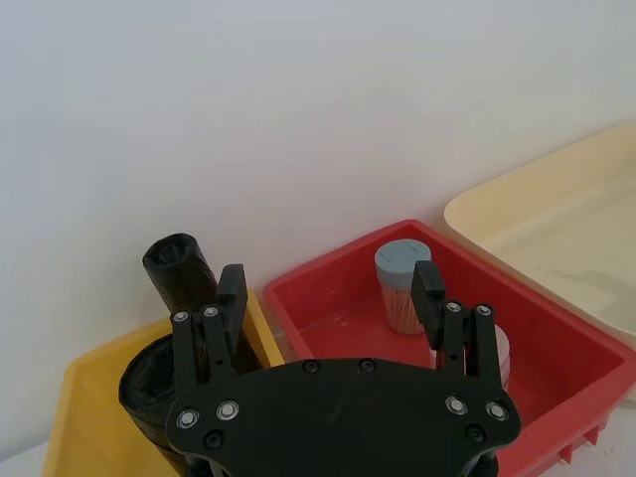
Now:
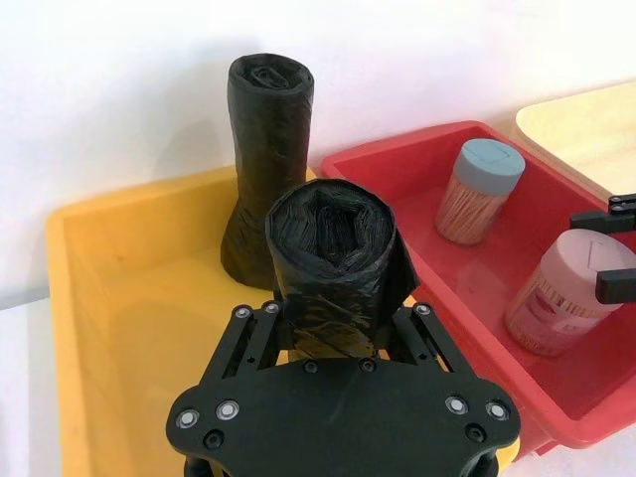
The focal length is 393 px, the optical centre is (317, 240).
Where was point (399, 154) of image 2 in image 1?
[338, 266]
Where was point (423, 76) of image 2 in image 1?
[334, 203]
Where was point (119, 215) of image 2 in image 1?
[115, 358]
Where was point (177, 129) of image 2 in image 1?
[145, 290]
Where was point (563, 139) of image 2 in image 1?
[522, 211]
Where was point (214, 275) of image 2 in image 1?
hidden
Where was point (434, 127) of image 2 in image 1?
[370, 236]
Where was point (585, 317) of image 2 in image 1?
hidden
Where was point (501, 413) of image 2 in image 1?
on the gripper
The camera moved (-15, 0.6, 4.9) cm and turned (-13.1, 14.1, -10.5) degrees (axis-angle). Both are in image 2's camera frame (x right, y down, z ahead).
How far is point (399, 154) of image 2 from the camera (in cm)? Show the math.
Match in image 1: (338, 266)
Lens distortion: small
Without the rotation = (338, 266) rotated by (13.1, -14.1, 10.5) degrees = (243, 170)
Disparity in x = 243 − 399 = -156 px
Pixels from centre = 243 − 317 = -74 px
Depth = (focal length × move right − pixels from centre × move ahead) / disparity = (393 × (-15) − (-74) × 4.9) / (-156) = (-5895 − (-362.6)) / (-156) = -5532.4 / (-156) = 35.5 cm
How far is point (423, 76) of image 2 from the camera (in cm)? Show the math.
Match in image 1: (334, 203)
Lens distortion: small
Without the rotation = (334, 203) rotated by (13.1, -14.1, 10.5) degrees = (250, 102)
Disparity in x = 250 − 423 = -173 px
Pixels from centre = 250 − 317 = -67 px
Depth = (focal length × move right − pixels from centre × move ahead) / disparity = (393 × (-15) − (-67) × 4.9) / (-173) = (-5895 − (-328.3)) / (-173) = -5566.7 / (-173) = 32.2 cm
